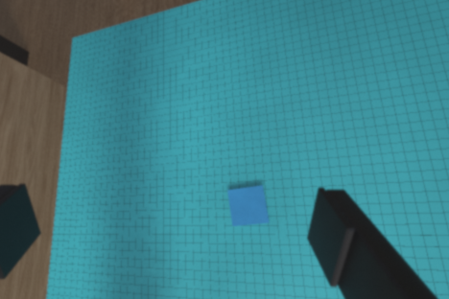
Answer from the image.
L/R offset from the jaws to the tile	right: 6.8 centimetres
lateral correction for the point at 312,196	right
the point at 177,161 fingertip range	27.7 centimetres
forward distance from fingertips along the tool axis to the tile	18.7 centimetres
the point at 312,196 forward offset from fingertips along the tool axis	17.9 centimetres
